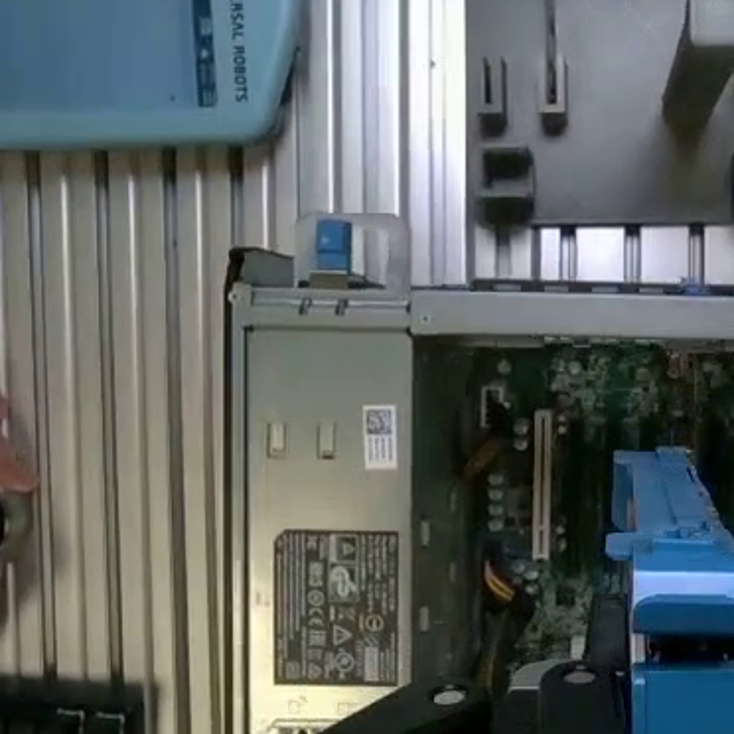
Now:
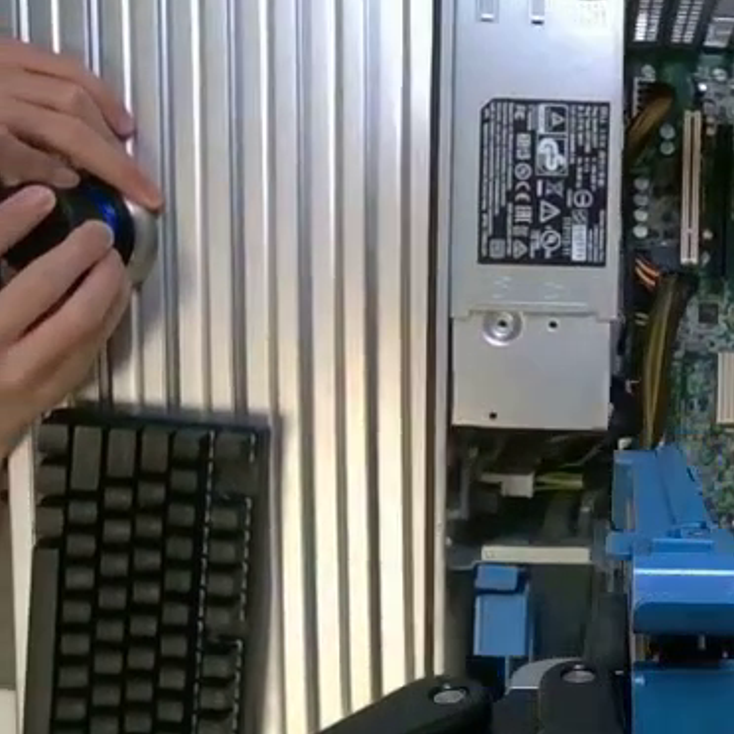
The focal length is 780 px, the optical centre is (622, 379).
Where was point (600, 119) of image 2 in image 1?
[389, 547]
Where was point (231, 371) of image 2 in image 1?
[107, 642]
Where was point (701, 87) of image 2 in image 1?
[555, 381]
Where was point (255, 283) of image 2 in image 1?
[129, 557]
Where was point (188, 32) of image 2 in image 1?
[60, 316]
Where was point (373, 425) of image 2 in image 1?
hidden
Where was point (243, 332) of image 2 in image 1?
[119, 603]
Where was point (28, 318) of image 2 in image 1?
out of view
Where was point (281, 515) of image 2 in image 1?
out of view
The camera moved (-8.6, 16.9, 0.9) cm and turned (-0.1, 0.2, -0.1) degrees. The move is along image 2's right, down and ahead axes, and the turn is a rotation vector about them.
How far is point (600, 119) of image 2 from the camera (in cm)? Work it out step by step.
Same point in image 1: (389, 547)
Lens distortion: small
Corrected for the turn = (389, 547) rotated by (0.1, -0.2, 0.1) degrees = (386, 545)
Parallax in y = 545 - 119 = 426 px
Pixels from centre = 545 - 379 = 166 px
Depth = (focal length * move down - pixels from centre * move ahead) / parallax = (780 * 16.9 - 166 * 0.9) / 426 = (13182 - 149.4) / 426 = 13032.6 / 426 = 30.6 cm
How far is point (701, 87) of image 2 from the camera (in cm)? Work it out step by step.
Same point in image 1: (555, 381)
Lens distortion: small
Corrected for the turn = (555, 381) rotated by (0.1, -0.2, 0.1) degrees = (552, 380)
Parallax in y = 380 - 87 = 293 px
Pixels from centre = 380 - 379 = 1 px
Depth = (focal length * move down - pixels from centre * move ahead) / parallax = (780 * 16.9 - 1 * 0.9) / 293 = (13182 - 0.9) / 293 = 13181.1 / 293 = 45.0 cm
